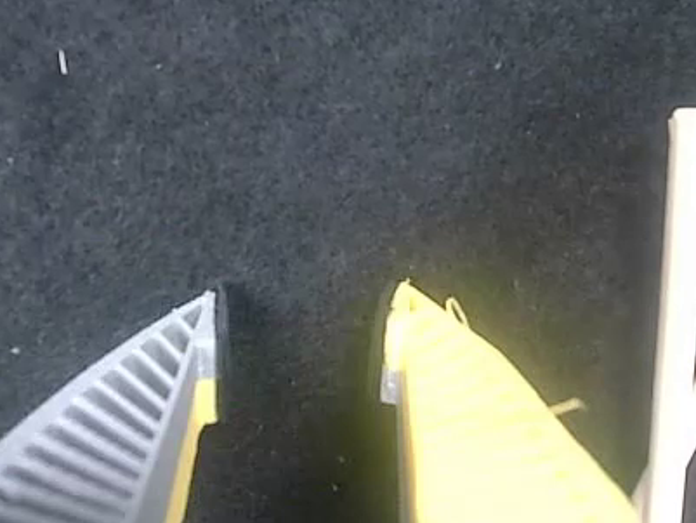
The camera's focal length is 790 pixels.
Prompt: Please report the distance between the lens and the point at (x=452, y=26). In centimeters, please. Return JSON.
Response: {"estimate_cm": 13.6}

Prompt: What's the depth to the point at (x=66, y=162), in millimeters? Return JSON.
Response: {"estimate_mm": 132}

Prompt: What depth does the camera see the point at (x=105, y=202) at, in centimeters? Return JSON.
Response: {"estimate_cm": 13.4}

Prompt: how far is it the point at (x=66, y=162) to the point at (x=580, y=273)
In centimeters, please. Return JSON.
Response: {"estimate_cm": 9.2}

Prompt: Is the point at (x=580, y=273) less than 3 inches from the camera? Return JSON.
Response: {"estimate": false}

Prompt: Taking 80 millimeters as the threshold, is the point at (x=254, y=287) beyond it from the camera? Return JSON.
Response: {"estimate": true}

